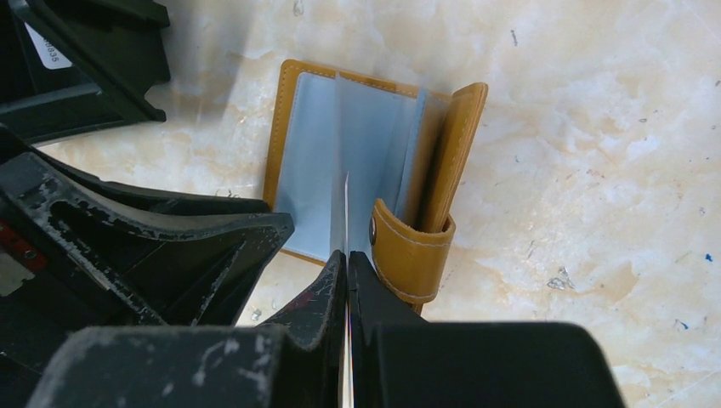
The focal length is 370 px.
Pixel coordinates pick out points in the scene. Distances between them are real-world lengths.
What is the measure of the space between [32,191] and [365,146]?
0.131 metres

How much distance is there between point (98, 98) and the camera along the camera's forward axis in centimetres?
17.0

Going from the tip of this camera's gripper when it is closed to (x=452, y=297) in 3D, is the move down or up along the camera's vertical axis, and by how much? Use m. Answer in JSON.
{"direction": "down", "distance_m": 0.028}

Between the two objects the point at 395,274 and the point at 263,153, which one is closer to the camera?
the point at 395,274

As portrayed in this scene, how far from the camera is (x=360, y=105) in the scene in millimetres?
184

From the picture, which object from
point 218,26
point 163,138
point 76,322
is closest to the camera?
point 76,322

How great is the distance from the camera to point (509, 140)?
174 millimetres

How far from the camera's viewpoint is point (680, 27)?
15.0 centimetres

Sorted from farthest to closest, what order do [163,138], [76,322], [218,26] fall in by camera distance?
[163,138]
[218,26]
[76,322]

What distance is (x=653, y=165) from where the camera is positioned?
16.2 centimetres

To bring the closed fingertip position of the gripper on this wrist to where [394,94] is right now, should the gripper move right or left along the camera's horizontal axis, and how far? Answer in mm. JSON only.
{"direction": "right", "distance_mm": 20}

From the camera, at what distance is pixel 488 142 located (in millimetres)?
176

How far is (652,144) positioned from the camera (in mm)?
161

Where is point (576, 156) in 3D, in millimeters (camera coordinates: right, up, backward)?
(100, 23, -169)

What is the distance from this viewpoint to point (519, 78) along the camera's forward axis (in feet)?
0.550

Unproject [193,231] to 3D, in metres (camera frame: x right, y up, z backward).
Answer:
(-0.059, -0.009, -0.129)

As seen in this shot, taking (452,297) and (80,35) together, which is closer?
(80,35)

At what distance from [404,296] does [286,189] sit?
10.8cm

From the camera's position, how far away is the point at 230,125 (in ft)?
0.675

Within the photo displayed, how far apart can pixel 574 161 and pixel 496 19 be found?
0.074 m

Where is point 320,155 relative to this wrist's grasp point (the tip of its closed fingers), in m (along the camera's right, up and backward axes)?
(-0.017, 0.047, -0.045)

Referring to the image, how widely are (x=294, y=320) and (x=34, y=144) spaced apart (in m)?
0.215

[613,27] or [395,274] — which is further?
[613,27]

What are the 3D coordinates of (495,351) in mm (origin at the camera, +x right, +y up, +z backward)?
(12, -13, -32)

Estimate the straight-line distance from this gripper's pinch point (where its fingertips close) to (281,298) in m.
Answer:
0.092

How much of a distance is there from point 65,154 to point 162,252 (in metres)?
0.181
